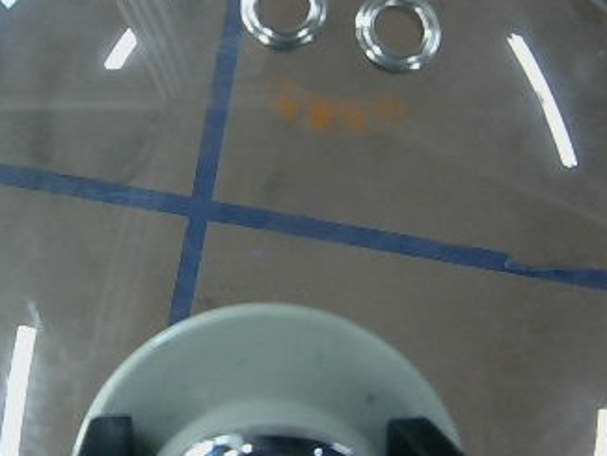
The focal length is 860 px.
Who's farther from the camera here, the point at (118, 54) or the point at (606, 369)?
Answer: The point at (606, 369).
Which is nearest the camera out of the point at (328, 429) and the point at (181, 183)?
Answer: The point at (328, 429).
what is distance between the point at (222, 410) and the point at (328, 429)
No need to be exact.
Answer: About 2 cm.
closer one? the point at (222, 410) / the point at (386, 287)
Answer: The point at (222, 410).
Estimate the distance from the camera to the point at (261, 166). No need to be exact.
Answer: About 39 cm.
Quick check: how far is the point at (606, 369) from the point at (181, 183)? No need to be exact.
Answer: About 22 cm.
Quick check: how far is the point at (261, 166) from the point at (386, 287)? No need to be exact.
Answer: About 9 cm.
